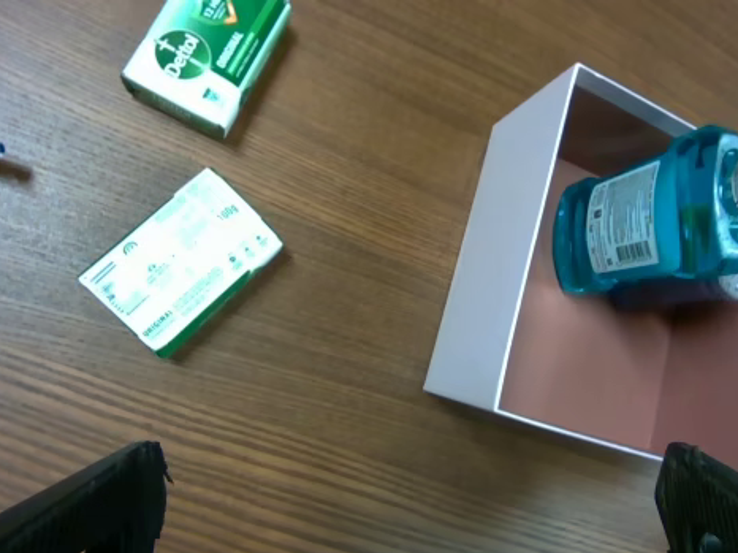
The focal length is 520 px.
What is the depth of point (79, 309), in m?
0.264
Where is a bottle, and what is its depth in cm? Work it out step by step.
Position in the image: (654, 222)
Edges: (671, 144), (728, 273)
Apparent size = √((728 − 671)² + (273 − 144)²) = 141 px
Real size ≈ 7.3 cm
Depth = focal length × real size ÷ apparent size = 520 × 7.3 ÷ 141 = 26.9 cm
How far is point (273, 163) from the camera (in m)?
0.305
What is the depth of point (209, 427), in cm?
28.1
